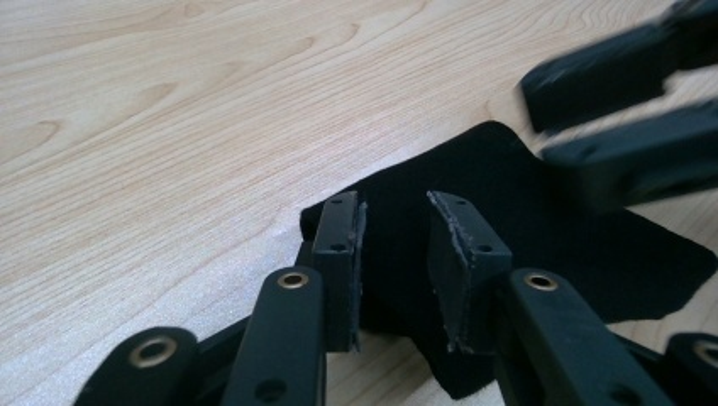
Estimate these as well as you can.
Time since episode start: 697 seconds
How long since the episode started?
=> It has been 697 seconds since the episode started.
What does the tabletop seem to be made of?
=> It seems to be made of light wood or a wood-look laminate.
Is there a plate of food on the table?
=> No, there isn't.
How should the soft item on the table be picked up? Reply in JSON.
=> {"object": "black fabric item", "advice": "Pinch a raised fold or edge between the gripper fingers, close gently, then lift slowly."}
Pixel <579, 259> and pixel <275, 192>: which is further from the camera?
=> pixel <275, 192>
